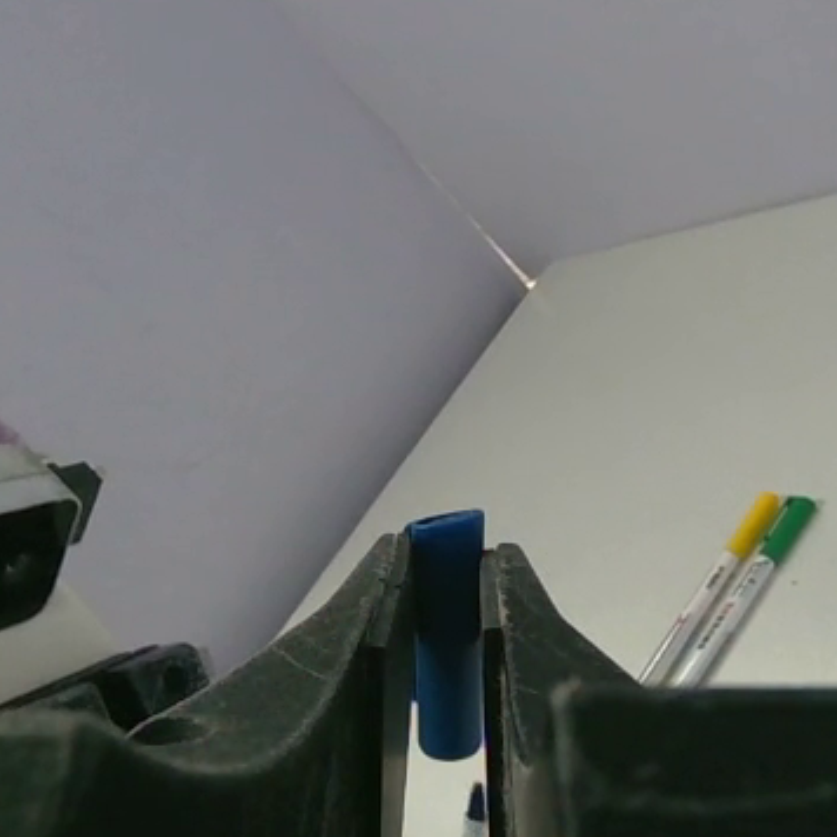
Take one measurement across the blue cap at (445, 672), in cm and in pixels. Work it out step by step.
Physical span ~ 4.1 cm
Endpoints: (445, 516), (445, 760)
Span in pixels = 760 - 516 = 244 px
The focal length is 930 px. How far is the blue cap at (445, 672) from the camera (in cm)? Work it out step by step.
Distance = focal length * physical span / span in pixels = 930 * 4.1 / 244 = 15.6 cm
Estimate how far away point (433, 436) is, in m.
0.876
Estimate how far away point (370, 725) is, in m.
0.088
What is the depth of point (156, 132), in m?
0.799
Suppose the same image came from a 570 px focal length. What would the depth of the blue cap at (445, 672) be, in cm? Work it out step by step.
Distance = focal length * physical span / span in pixels = 570 * 4.1 / 244 = 9.6 cm
